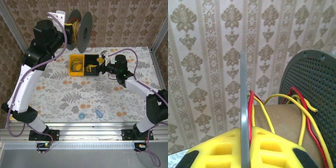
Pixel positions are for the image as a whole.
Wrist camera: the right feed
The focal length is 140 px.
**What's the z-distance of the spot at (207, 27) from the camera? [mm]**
I'd say 408 millimeters.

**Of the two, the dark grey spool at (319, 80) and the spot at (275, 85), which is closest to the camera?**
The dark grey spool at (319, 80) is nearer.

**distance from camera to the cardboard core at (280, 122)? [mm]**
It's about 115 millimeters away.

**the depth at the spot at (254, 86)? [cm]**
Estimated at 61.4 centimeters.

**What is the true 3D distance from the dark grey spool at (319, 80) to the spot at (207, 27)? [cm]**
Looks like 38.9 centimeters.

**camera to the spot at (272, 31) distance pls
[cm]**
It's roughly 51.3 centimeters from the lens.

